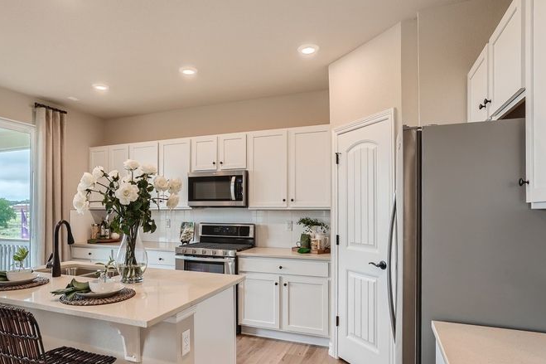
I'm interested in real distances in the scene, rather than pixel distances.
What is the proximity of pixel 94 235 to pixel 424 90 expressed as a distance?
4.44 meters

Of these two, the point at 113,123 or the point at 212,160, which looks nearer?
the point at 212,160

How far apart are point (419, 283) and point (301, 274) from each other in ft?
6.61

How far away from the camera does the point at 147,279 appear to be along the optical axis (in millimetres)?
2180

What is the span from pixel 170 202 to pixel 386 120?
5.56 feet

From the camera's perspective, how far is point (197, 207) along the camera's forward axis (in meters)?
4.31

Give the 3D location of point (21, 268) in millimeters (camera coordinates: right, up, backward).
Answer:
(-1605, -548, -2082)

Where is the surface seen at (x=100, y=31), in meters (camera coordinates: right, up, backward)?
(-1.32, 1.15, -2.65)

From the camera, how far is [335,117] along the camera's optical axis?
11.2ft

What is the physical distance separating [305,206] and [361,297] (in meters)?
1.18

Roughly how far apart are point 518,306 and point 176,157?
3.78 metres

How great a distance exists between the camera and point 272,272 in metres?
3.58

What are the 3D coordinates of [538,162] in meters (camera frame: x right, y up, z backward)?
(0.93, 0.06, -1.36)

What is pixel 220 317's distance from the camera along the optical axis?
2.12 metres

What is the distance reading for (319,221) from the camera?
156 inches

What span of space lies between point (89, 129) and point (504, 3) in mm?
4835

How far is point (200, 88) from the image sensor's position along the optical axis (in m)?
4.05

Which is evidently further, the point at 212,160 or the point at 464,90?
the point at 212,160

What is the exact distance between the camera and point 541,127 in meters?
1.36

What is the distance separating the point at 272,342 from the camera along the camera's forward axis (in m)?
3.58

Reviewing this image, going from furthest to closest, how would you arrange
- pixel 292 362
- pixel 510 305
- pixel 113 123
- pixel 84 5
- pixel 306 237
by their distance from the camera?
pixel 113 123 > pixel 306 237 > pixel 292 362 > pixel 84 5 > pixel 510 305

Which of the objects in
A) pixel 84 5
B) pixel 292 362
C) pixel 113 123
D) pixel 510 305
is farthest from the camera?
pixel 113 123

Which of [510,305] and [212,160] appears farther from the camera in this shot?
[212,160]
